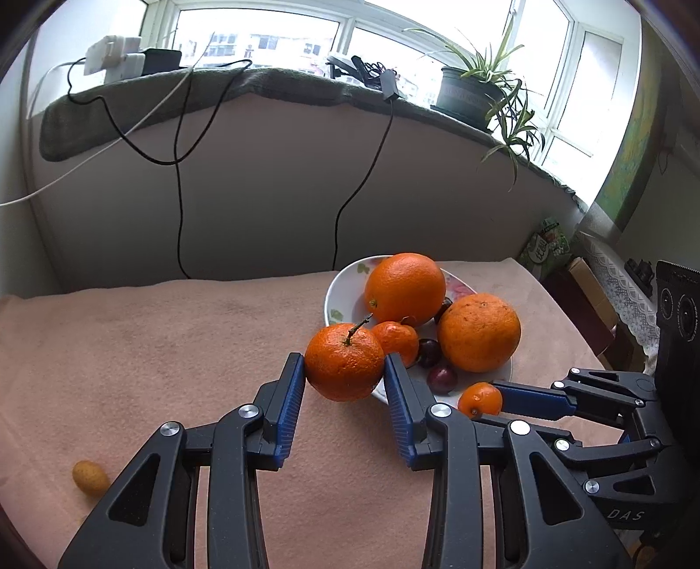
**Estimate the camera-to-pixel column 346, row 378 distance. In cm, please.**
10.5 cm

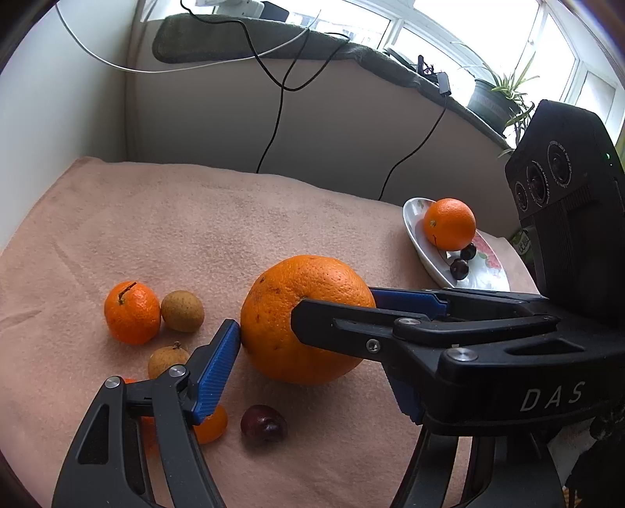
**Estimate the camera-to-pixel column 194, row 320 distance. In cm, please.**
12.5 cm

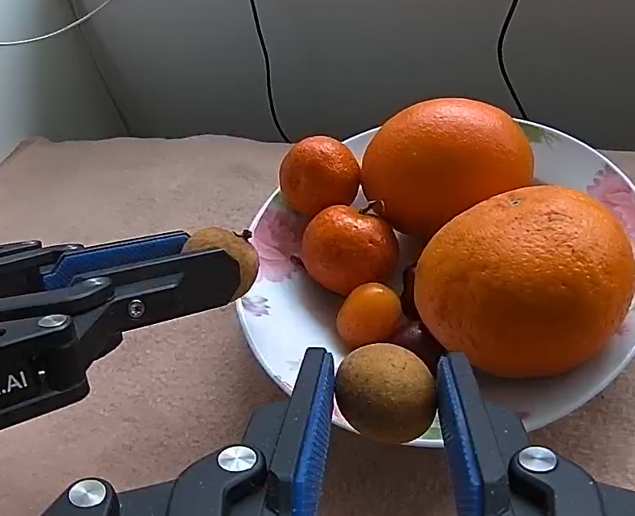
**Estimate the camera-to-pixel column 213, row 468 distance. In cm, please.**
7.8 cm

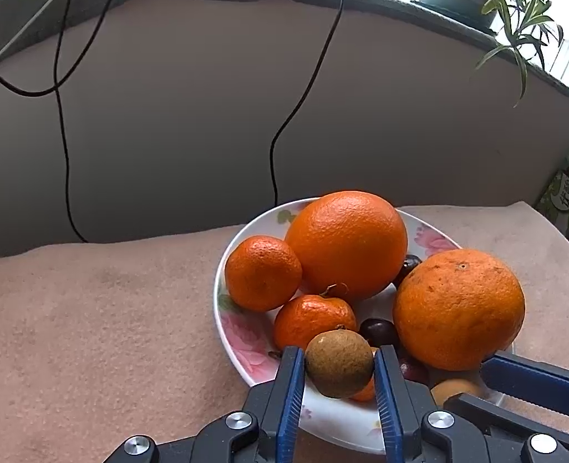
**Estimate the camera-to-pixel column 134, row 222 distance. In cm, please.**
37.0 cm

